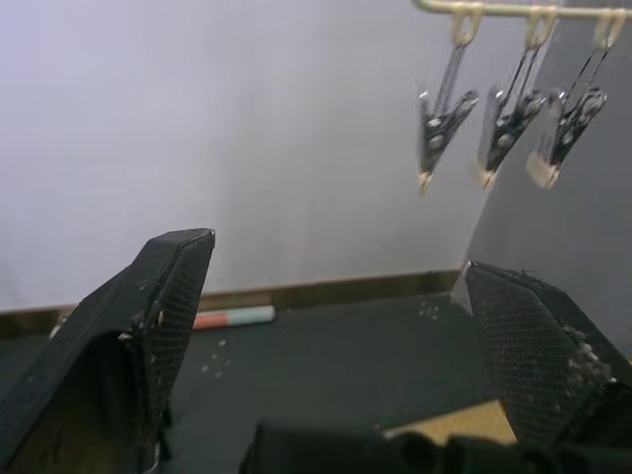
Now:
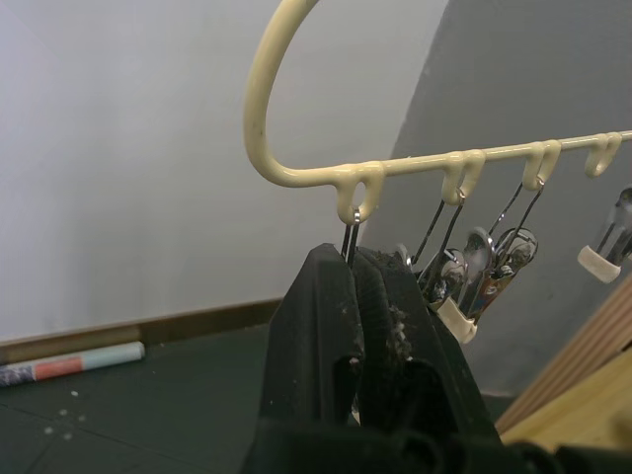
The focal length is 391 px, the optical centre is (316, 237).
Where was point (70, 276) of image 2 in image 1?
[223, 242]
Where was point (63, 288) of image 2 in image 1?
[218, 253]
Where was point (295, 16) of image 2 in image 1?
out of view
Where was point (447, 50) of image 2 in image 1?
out of view
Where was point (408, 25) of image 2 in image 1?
out of view
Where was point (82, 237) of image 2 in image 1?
[234, 209]
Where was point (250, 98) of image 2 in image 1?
out of view
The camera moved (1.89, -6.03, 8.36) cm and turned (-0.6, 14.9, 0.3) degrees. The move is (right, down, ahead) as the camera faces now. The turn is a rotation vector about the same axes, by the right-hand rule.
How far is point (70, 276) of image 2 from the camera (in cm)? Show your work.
Same point in image 1: (223, 242)
Lens distortion: small
With the camera's turn undone = (223, 242) rotated by (0.6, -14.9, -0.3) degrees = (106, 239)
Parallax in y = 239 - 276 = -37 px
Pixels from centre = 239 - 237 = 2 px
Depth = (focal length · move down - pixels from centre · move ahead) / parallax = (391 · (-6.03) - 2 · 8.36) / (-37) = (-2357.73 - 16.72) / (-37) = -2374.45 / (-37) = 64.2 cm
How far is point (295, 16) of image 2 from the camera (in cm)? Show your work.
Same point in image 1: out of view, so can't triangulate
Depth by eye ≈ 8.2 cm
